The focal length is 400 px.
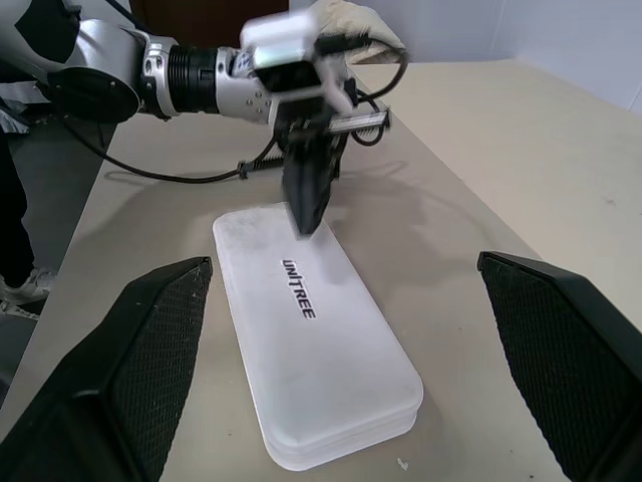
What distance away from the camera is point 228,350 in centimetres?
26.2

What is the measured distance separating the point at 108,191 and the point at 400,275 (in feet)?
0.965

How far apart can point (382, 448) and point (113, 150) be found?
1.377ft

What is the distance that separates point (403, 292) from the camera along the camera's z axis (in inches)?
11.68

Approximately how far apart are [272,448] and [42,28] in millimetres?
304

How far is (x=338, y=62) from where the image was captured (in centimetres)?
27.4

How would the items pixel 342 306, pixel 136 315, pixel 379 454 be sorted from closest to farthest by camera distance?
pixel 136 315
pixel 379 454
pixel 342 306

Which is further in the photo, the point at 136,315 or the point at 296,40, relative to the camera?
the point at 296,40

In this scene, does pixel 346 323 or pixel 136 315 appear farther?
pixel 346 323

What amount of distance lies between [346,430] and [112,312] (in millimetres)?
166

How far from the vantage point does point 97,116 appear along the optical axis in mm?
323

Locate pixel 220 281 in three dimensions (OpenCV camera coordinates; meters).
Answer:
(-0.074, 0.032, 0.307)

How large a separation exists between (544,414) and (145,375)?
0.236 ft

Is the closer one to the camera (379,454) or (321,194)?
(379,454)

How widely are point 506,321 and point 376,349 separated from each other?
157 mm

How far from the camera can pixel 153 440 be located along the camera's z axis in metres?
0.067

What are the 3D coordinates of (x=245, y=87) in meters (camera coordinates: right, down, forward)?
(-0.059, -0.126, 0.326)

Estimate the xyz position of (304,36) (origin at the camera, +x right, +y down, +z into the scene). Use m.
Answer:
(-0.007, -0.118, 0.228)

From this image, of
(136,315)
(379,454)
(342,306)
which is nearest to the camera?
(136,315)

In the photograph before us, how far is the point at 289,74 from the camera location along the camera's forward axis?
24.2 centimetres

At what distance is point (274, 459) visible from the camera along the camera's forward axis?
0.667ft

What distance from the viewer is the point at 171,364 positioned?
7.4 cm

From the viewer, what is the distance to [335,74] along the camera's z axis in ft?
0.885
